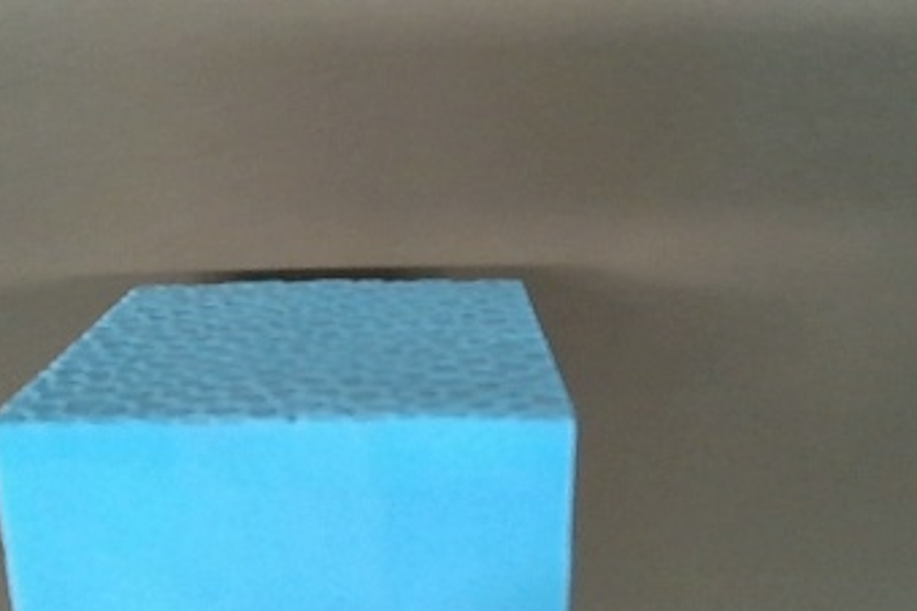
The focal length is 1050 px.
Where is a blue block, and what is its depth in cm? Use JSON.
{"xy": [288, 498], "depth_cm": 10.4}
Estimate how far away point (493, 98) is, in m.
0.16
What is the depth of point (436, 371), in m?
0.12
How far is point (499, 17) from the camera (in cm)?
15.7
